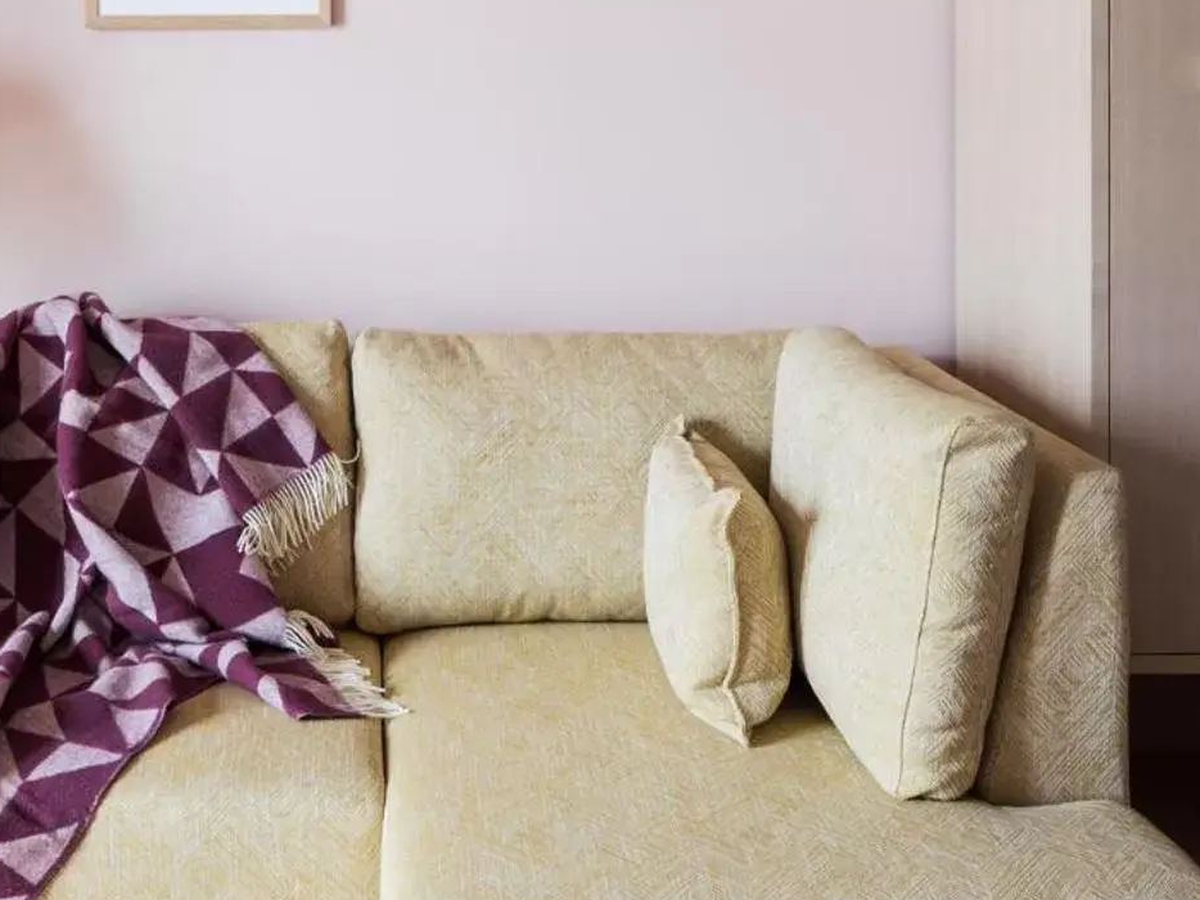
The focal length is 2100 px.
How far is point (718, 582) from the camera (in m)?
2.449
